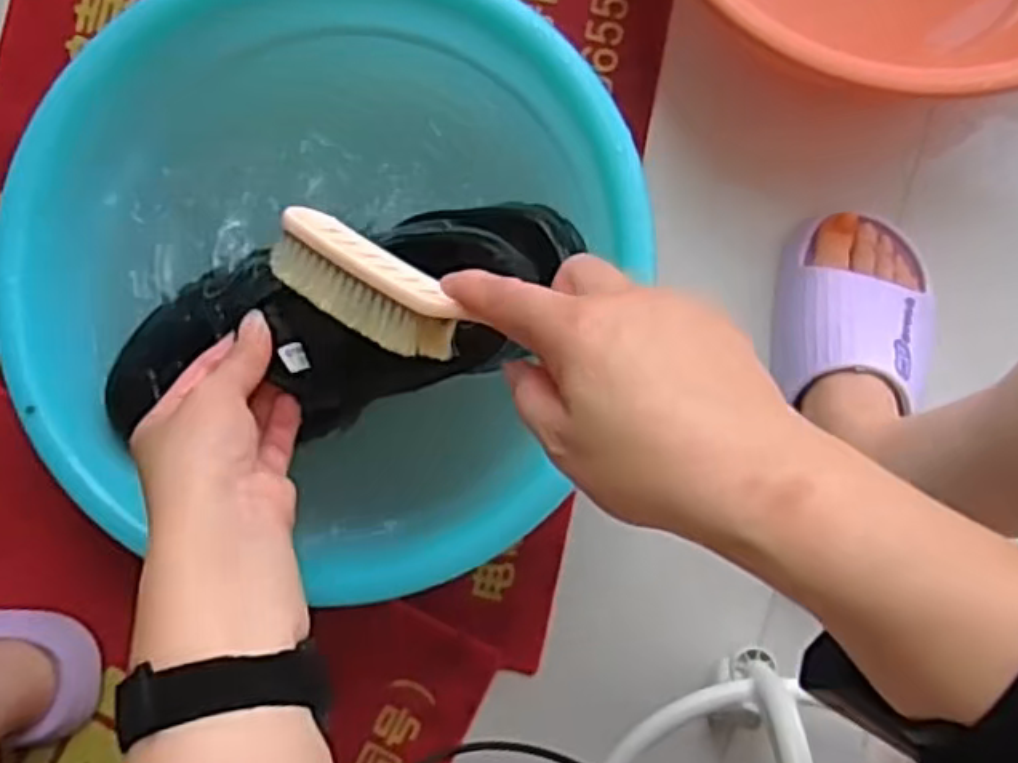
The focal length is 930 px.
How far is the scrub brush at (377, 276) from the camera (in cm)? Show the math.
Edge pixels: (272, 246), (453, 357)
True span parallel to the image plane ≈ 9.5 cm
Span in pixels = √((453 - 272)² + (357 - 246)²) = 212 px
Distance = focal length · true span / span in pixels = 930 · 9.5 / 212 = 41.7 cm
